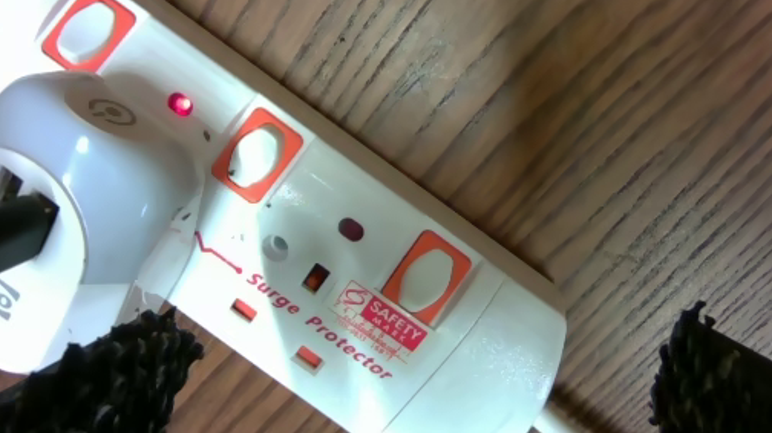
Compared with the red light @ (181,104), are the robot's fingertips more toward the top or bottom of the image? bottom
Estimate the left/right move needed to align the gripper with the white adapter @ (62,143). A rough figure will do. left: 3 inches
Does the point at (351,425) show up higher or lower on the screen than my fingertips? lower
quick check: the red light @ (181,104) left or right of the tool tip left
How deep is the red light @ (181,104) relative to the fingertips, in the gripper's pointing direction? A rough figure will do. ~2 inches
